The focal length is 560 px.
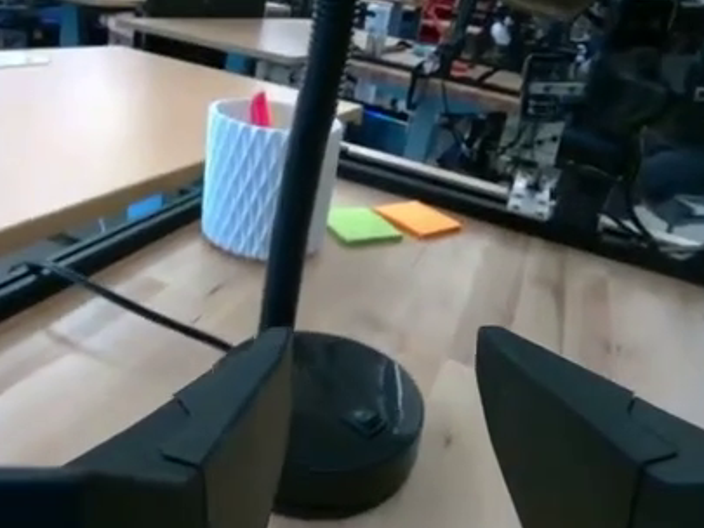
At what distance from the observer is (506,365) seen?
0.300 ft

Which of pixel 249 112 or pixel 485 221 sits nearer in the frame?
pixel 249 112

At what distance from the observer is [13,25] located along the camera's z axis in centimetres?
291.2

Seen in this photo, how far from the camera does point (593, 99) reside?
46.0 centimetres

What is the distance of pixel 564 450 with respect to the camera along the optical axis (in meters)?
0.075

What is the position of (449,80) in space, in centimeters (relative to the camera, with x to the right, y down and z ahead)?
(36.0, -68.1, 208.1)

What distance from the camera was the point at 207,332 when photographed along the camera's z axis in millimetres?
399

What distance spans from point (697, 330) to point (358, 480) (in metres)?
0.432

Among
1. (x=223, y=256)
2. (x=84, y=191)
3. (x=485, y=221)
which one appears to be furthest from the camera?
(x=485, y=221)

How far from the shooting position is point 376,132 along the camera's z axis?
2.369 meters

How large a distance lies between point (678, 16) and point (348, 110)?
2.809 ft

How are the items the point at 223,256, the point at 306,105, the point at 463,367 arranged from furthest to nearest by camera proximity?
the point at 223,256, the point at 463,367, the point at 306,105

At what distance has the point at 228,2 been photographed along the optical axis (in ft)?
8.839

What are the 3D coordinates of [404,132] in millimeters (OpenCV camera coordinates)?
(209, -530, 2269)

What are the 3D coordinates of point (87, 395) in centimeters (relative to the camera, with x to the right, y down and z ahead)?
(-15.4, 7.6, 32.5)

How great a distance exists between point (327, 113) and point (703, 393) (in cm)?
38.2

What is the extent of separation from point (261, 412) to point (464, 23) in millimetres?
2298

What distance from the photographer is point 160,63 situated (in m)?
1.381

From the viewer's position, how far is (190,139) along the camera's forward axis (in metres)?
0.864

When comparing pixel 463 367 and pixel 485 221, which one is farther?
pixel 485 221

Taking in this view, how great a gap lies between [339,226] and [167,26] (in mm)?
1976

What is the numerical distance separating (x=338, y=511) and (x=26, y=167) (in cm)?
57.9

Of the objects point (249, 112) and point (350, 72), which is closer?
point (249, 112)
